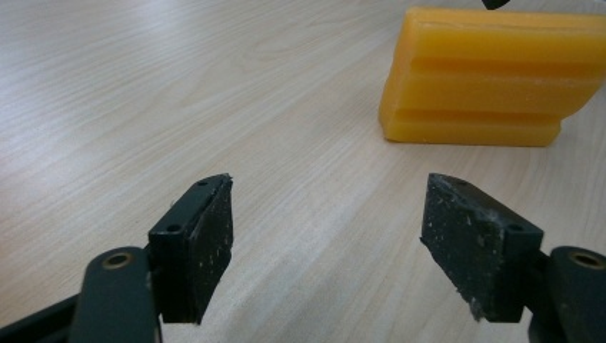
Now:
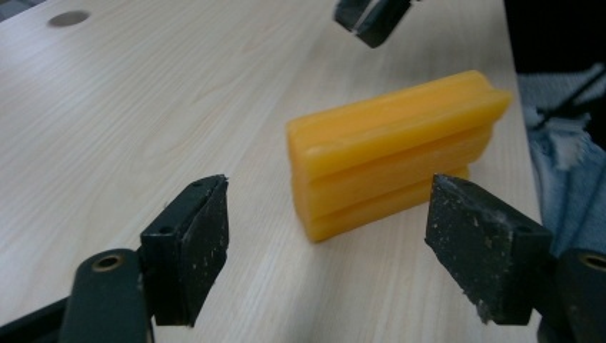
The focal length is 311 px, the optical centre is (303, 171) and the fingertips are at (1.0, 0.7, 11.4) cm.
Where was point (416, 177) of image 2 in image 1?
[508, 105]
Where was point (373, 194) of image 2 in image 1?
[461, 105]
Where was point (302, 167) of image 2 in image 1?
[410, 43]
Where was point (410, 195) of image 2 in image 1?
[491, 128]
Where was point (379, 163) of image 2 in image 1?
[480, 67]
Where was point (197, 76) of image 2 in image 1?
[314, 11]
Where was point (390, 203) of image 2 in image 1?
[471, 129]
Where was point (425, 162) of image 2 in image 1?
[523, 87]
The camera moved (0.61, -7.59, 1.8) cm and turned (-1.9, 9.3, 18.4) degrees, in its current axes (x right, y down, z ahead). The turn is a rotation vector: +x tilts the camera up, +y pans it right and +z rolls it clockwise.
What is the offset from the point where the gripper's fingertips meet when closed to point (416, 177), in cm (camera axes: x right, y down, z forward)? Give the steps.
In image 1: (508, 105)
Lens distortion: small
Corrected for the turn = (508, 105) rotated by (1.9, -9.3, -18.4) degrees = (415, 50)
Parallax in y = 50 - 177 = -127 px
Pixels from centre = 50 - 171 = -121 px
Depth = (focal length * move down - pixels from centre * move ahead) / parallax = (311 * (-7.59) - (-121) * 1.8) / (-127) = (-2360.49 - (-217.8)) / (-127) = -2142.69 / (-127) = 16.9 cm
Right of the camera = (x - centre x) * depth / focal length = (416 - 303) * 16.9 / 311 = 6.1 cm
Down from the camera = (y - centre y) * depth / focal length = (177 - 171) * 16.9 / 311 = 0.3 cm
From the fingertips = (right, down, depth) - fingertips = (6.1, 0.3, 16.9) - (1.0, 0.7, 11.4) = (5.1, -0.4, 5.5) cm
Between the fingers? no
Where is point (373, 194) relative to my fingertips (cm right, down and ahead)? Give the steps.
In image 1: (461, 105)
Lens distortion: small
Corrected for the turn = (461, 105) rotated by (1.9, -9.3, -18.4) degrees = (376, 62)
Parallax in y = 62 - 194 = -132 px
Pixels from centre = 62 - 171 = -109 px
Depth = (focal length * move down - pixels from centre * move ahead) / parallax = (311 * (-7.59) - (-109) * 1.8) / (-132) = (-2360.49 - (-196.2)) / (-132) = -2164.29 / (-132) = 16.4 cm
Right of the camera = (x - centre x) * depth / focal length = (373 - 303) * 16.4 / 311 = 3.7 cm
Down from the camera = (y - centre y) * depth / focal length = (194 - 171) * 16.4 / 311 = 1.2 cm
From the fingertips = (right, down, depth) - fingertips = (3.7, 1.2, 16.4) - (1.0, 0.7, 11.4) = (2.7, 0.5, 5.0) cm
Between the fingers? no
